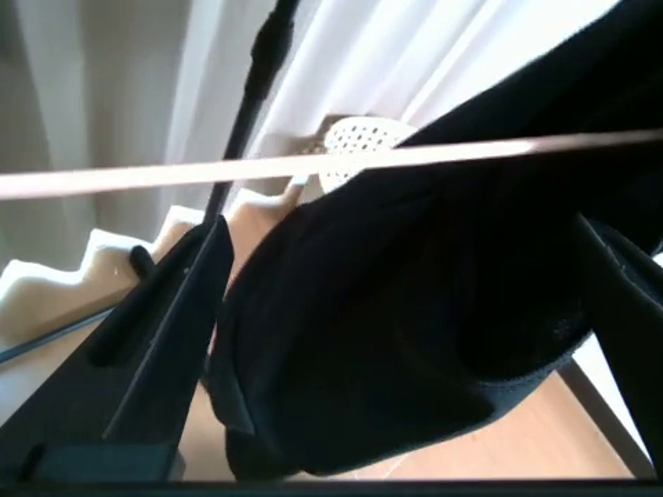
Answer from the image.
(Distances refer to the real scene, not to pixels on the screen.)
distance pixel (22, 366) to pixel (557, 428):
1397 mm
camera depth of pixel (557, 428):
1322 mm
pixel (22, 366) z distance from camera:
918 mm
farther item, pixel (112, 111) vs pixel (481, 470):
pixel (481, 470)
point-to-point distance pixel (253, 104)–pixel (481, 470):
1133 mm
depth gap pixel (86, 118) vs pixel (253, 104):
197 mm
